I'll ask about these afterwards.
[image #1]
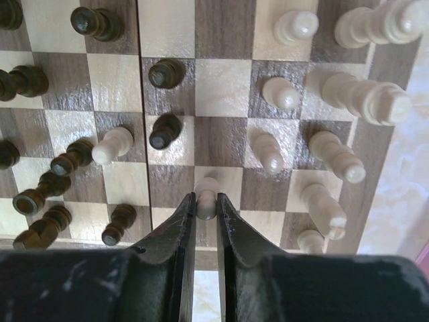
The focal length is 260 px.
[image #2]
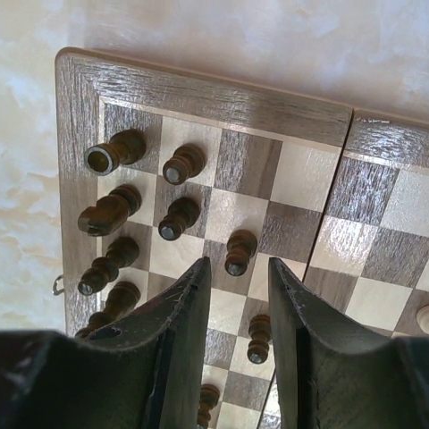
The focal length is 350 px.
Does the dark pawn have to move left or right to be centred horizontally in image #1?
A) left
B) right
B)
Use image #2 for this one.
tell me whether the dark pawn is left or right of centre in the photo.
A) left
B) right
A)
